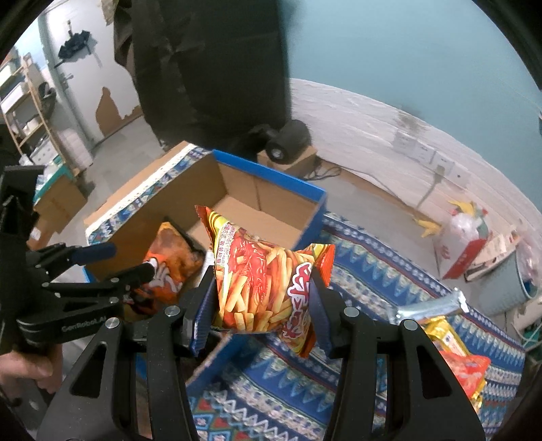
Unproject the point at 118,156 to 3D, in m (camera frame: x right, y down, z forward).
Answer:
(-1.225, -0.535, 1.421)

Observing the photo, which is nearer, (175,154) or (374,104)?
(175,154)

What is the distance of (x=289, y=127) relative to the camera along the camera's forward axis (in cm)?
87.3

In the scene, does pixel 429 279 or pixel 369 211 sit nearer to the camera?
pixel 429 279

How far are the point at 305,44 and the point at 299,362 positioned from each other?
37.89 inches

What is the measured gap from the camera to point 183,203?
0.35 metres

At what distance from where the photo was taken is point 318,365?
0.22 m

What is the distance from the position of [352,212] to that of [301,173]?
29.5 cm

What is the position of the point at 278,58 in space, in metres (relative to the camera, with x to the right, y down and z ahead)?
(0.065, -0.651, 0.662)

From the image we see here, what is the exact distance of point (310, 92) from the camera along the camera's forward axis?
76.2cm

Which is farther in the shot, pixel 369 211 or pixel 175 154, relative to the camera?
pixel 369 211

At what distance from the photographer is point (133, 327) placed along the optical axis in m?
0.06

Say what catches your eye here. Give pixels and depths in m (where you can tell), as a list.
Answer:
- black chair [210, 67]: 0.517 m
- bin [507, 281]
- plastic bag [464, 230]

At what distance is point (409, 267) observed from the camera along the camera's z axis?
0.883 feet

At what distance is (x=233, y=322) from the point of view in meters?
0.09

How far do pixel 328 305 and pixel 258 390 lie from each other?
0.22m

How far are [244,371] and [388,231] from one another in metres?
0.77

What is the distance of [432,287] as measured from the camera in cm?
24.4
